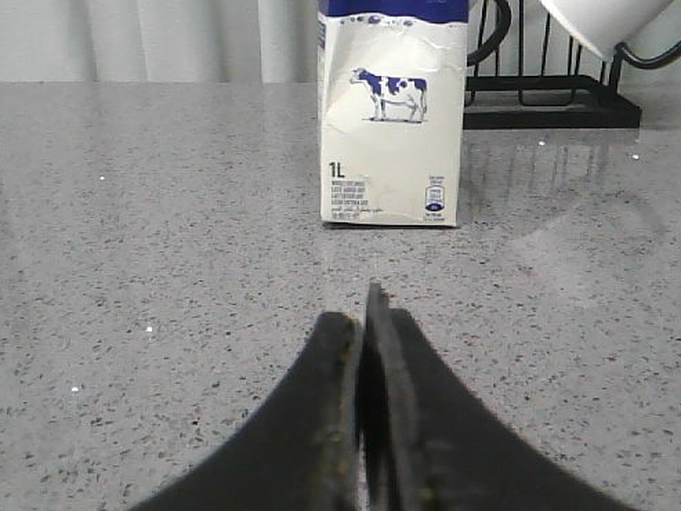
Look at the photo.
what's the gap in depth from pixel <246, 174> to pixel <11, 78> approx. 0.25 m
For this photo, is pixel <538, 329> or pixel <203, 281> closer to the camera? pixel <538, 329>
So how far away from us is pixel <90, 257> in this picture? approx. 0.35 m
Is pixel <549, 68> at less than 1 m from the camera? yes
